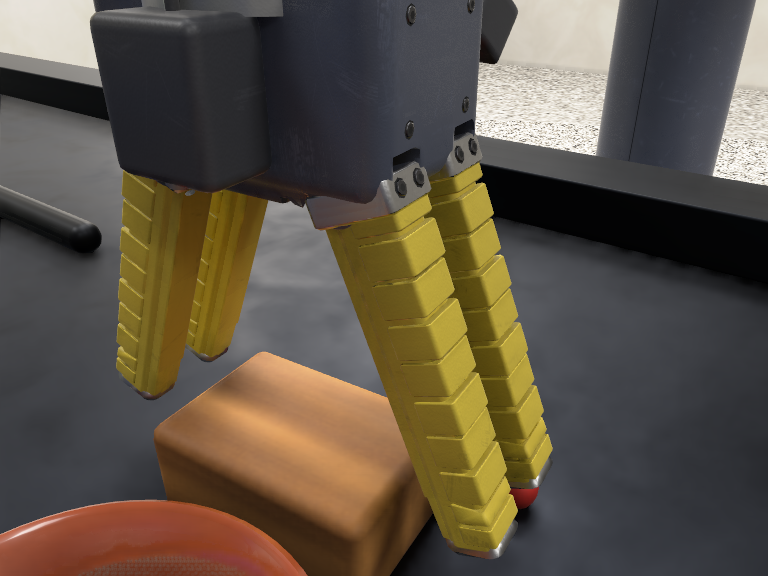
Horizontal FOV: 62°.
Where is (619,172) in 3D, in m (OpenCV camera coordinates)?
(0.169, -0.083, 0.456)

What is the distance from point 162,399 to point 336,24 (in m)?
0.22

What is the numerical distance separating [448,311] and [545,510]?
0.383 feet

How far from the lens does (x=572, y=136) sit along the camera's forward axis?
3898mm

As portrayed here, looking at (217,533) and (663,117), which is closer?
(217,533)

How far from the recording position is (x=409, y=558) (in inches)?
8.57

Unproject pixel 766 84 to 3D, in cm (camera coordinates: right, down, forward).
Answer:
(301.0, -160.2, 500.6)

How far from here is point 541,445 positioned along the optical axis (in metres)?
0.20

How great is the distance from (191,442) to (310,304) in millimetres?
167

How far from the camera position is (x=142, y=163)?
0.14 m

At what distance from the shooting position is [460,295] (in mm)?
181

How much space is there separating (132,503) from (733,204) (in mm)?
381

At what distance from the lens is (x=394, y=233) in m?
0.15

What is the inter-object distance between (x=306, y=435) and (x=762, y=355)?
24.5cm

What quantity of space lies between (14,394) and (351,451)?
7.38 inches

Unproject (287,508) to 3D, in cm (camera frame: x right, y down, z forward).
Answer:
(-2.9, 6.6, 19.1)

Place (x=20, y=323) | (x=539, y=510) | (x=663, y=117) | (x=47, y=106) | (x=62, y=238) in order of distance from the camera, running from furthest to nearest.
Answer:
(x=47, y=106) → (x=663, y=117) → (x=62, y=238) → (x=20, y=323) → (x=539, y=510)

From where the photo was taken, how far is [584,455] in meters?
0.26

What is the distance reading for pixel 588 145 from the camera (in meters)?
3.72

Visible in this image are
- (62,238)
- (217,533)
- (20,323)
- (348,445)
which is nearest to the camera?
(217,533)

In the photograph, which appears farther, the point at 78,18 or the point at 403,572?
the point at 78,18

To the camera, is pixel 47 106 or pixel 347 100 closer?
pixel 347 100

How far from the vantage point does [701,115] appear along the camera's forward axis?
2.478 feet
